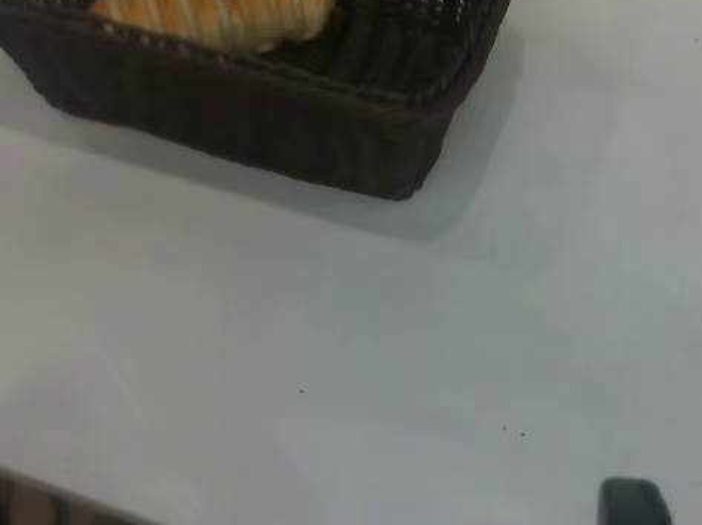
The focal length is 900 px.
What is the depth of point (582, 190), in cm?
55.3
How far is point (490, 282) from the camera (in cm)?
51.5
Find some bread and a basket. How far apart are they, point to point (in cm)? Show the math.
Bread: pixel (224, 2), depth ≈ 53.3 cm
Basket: pixel (251, 111), depth ≈ 47.3 cm
Offset across the image ≈ 8.3 cm
Depth offset = 53.3 − 47.3 = 6.0 cm
Straight-line distance = √(offset across the image² + depth offset²) = √(8.3² + 6.0²) = 10.2 cm
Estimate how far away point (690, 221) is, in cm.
54.6
